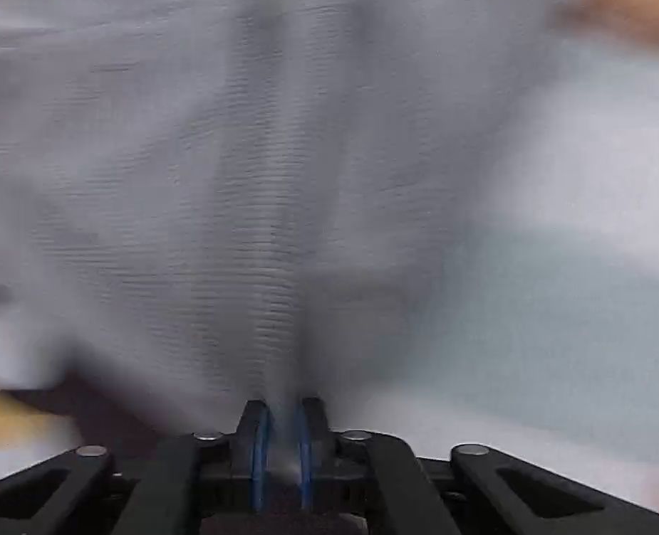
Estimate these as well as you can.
What's the depth of the surface at <510, 177> in this frame, in cm? Roughly is fine.
20 cm.
Please estimate how far the surface at <516, 134> lies from the surface at <481, 191>. Use cm. Roughly is fine.
3 cm.
How far does the surface at <481, 191> lie from the point of view of this shot, in cm? Roughly is fine.
20 cm.
Is the separation between the surface at <526, 157> and the camera under 30 cm?
Yes.
what's the real distance the surface at <566, 435> to the surface at <526, 157>
Use cm. Roughly is fine.
11 cm.
what is distance of the surface at <632, 260> to the camera
Use cm. Roughly is fine.
20 cm.
